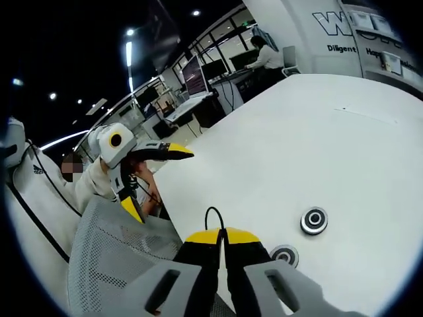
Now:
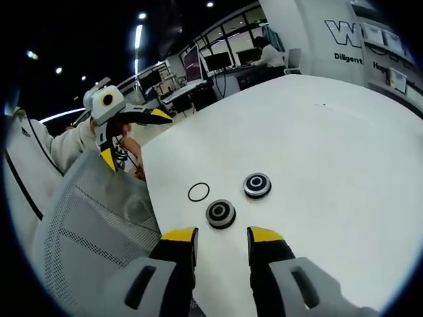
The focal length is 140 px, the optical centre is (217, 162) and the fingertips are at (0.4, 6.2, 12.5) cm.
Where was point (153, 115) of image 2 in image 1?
[172, 151]
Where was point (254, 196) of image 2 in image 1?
[312, 234]
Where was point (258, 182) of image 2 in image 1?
[317, 219]
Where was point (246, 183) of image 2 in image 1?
[304, 220]
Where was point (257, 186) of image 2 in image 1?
[316, 224]
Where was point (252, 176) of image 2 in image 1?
[310, 212]
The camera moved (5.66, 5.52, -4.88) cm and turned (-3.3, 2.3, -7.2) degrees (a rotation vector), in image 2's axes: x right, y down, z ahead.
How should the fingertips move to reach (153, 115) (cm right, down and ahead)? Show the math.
In image 1: (172, 151)
Lens distortion: too large to triangulate
Estimated depth ≈ 24.2 cm
Right of the camera ≈ -12.4 cm
Down from the camera ≈ -9.2 cm
Offset = (right, down, depth) − fingertips = (-12.4, -9.2, 24.2) − (0.4, 6.2, 12.5) = (-12.8, -15.4, 11.7) cm
If I closed now, would that point be between the fingertips? no
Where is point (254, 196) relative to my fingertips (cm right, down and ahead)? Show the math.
In image 1: (312, 234)
Lens distortion: too large to triangulate
Estimated depth ≈ 19.8 cm
Right of the camera ≈ 5.5 cm
Down from the camera ≈ 5.0 cm
Offset = (right, down, depth) − fingertips = (5.5, 5.0, 19.8) − (0.4, 6.2, 12.5) = (5.1, -1.2, 7.3) cm
If I closed now, would that point be between the fingertips? no
